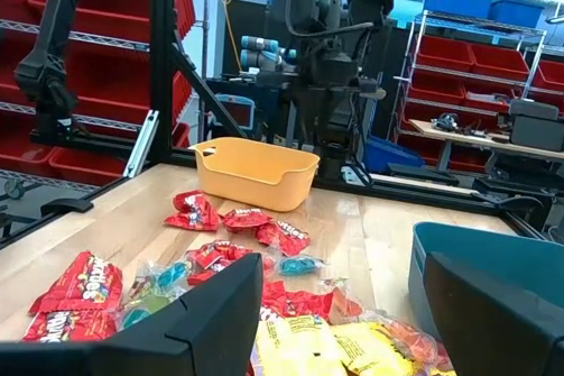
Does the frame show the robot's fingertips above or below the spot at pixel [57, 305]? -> above
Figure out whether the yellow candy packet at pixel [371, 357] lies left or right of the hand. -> right
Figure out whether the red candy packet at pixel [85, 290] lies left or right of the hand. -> left
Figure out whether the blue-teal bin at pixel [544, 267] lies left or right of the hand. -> right
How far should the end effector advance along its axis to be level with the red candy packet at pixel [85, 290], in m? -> 0.183 metres
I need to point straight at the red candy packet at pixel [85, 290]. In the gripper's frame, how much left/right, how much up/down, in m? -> left 0.213 metres and down 0.132 metres
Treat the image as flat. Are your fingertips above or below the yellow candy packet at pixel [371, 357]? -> above
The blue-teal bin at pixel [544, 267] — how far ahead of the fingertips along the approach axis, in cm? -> 29.1 centimetres
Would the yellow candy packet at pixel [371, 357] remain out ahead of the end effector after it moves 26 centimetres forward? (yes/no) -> no
